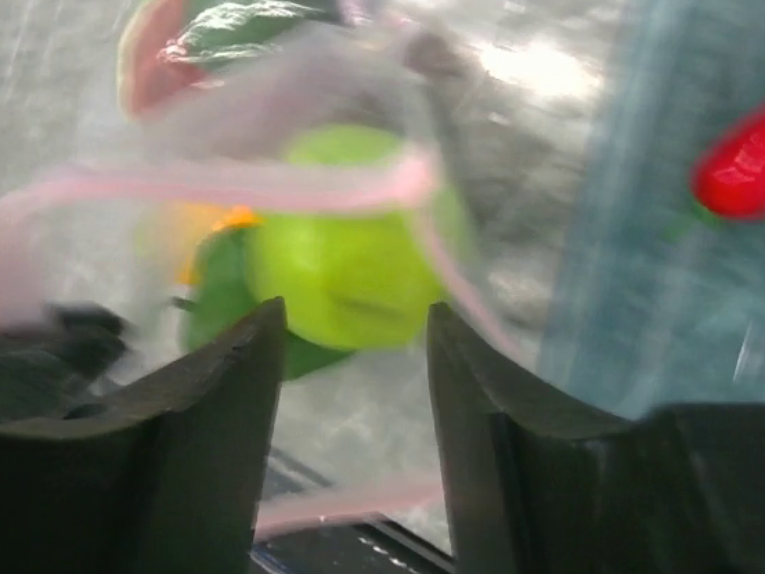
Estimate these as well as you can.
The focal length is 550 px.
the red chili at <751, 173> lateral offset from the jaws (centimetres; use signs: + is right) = +14.8
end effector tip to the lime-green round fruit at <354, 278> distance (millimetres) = 13
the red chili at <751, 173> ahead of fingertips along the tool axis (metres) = 0.072
